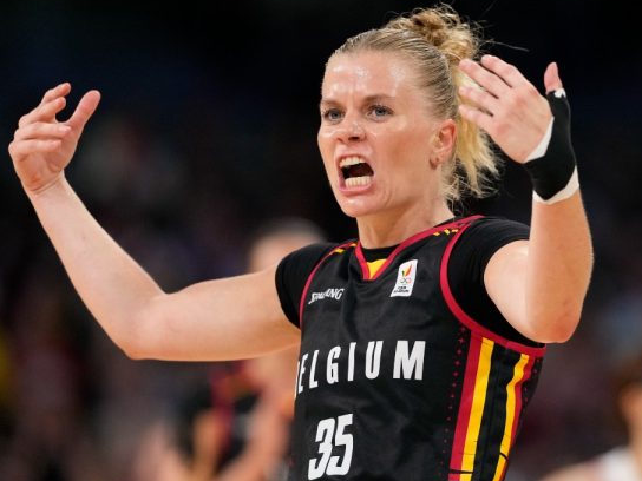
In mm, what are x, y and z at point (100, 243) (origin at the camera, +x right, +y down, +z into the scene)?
(-614, 8, 8020)

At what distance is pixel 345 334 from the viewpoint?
22.3 ft

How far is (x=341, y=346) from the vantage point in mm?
6774

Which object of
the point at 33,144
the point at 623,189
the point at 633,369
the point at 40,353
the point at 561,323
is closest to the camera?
the point at 561,323

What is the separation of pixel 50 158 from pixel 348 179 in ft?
4.23

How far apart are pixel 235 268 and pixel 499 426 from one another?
514 inches

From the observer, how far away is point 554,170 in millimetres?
5579

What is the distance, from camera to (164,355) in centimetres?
795

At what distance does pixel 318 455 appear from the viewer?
672cm

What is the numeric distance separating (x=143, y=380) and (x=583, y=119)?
6163mm

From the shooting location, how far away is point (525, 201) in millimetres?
21413

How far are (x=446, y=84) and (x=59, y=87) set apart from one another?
3.68 ft

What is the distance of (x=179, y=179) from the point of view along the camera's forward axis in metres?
20.7

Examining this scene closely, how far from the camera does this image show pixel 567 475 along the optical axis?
12.0 metres

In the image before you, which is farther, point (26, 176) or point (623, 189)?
point (623, 189)

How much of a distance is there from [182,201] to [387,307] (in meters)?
13.7

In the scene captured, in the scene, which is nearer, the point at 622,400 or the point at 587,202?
the point at 622,400

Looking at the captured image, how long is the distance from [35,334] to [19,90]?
3.14 m

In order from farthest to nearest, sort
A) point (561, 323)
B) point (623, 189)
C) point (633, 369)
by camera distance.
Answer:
1. point (623, 189)
2. point (633, 369)
3. point (561, 323)

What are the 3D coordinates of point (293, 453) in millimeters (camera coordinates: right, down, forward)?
(-68, 521, 7025)

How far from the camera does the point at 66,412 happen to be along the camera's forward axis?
1817cm

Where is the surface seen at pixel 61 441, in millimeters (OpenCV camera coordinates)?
(-1607, 1248, 17840)

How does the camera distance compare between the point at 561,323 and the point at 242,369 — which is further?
the point at 242,369
